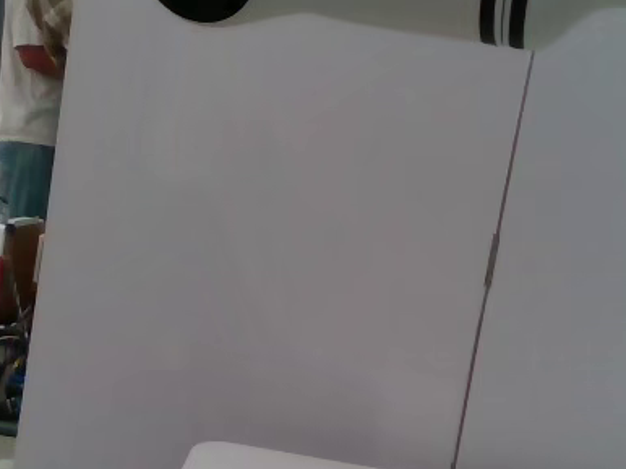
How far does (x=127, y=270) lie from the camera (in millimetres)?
799

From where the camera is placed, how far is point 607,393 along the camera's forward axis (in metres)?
0.78

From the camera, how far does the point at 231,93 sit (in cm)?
77.5

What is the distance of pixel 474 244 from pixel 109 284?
29.6cm

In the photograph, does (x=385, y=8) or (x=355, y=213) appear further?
(x=355, y=213)

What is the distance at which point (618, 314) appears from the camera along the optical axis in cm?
77.2

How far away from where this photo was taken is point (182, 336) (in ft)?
2.63

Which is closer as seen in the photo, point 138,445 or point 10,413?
point 138,445

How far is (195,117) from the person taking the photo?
0.78m

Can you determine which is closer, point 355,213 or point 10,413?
point 355,213

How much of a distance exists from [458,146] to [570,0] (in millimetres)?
377

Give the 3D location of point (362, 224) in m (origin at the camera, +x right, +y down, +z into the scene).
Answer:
(0.039, -0.008, 0.777)

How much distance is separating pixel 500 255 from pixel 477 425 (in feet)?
0.46

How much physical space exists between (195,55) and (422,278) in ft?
0.83

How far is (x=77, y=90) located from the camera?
2.584ft

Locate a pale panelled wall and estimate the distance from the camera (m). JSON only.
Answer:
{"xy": [320, 314], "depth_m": 0.790}

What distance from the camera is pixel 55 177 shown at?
79.7 cm

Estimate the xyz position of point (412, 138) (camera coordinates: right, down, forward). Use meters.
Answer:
(0.078, -0.075, 0.765)
